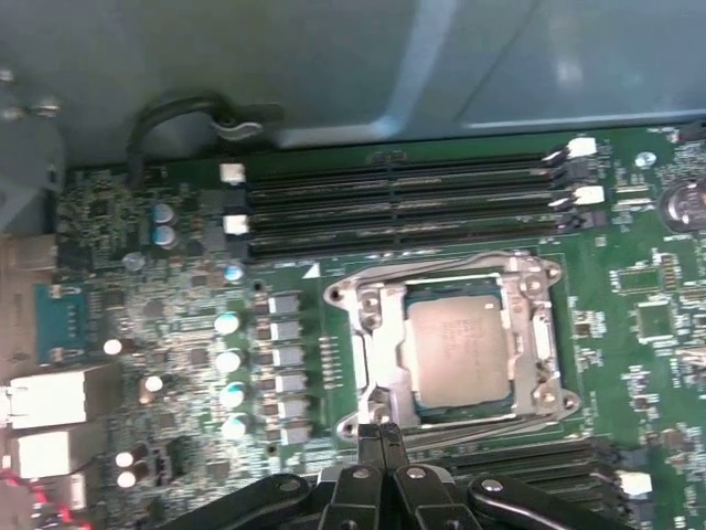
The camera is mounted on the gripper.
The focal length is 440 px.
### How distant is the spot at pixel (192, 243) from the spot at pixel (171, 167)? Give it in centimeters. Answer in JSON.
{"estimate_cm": 3.4}

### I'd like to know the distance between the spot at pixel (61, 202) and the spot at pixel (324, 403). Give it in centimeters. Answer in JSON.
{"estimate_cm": 13.7}

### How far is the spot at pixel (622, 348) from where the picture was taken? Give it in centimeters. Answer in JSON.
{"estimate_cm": 18.9}

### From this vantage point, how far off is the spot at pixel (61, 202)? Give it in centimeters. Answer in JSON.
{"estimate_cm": 17.8}

